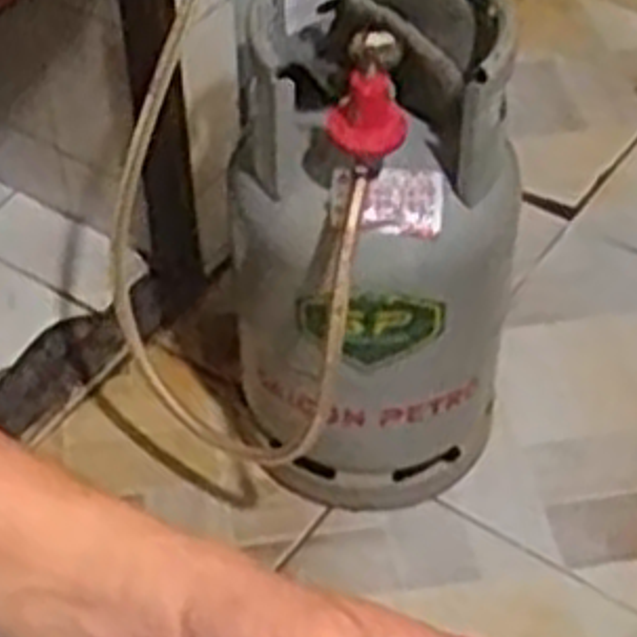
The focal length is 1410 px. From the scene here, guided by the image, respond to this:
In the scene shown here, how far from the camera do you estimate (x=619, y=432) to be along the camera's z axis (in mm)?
1662

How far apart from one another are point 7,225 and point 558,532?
80.6cm

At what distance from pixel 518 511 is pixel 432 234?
403mm

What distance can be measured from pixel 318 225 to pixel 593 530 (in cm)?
48.7

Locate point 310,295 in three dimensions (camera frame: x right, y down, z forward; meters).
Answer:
(-0.009, -0.023, 1.405)

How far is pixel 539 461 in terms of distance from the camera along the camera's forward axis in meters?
1.626

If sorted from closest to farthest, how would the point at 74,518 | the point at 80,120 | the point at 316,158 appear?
1. the point at 74,518
2. the point at 316,158
3. the point at 80,120

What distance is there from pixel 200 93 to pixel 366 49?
0.386m

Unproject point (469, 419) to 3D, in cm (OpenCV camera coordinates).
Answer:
(16.4, 11.0, 156.7)

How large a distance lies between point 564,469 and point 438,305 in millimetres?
355

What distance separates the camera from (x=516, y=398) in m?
1.671

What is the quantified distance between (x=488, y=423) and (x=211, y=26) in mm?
548

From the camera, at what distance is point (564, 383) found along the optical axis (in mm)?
1703

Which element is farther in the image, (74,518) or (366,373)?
(366,373)

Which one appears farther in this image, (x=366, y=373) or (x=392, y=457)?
(x=392, y=457)

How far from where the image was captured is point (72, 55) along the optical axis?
164.8 cm

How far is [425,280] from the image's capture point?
1.380m

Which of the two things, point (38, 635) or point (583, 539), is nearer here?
point (38, 635)

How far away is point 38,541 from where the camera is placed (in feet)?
1.490

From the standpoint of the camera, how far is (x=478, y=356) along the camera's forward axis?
1.410 m

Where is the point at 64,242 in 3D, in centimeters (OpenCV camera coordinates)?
(-33.6, -10.0, 184.6)

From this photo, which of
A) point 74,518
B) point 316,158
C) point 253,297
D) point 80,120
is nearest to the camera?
point 74,518

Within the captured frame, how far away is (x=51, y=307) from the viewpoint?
1784 mm
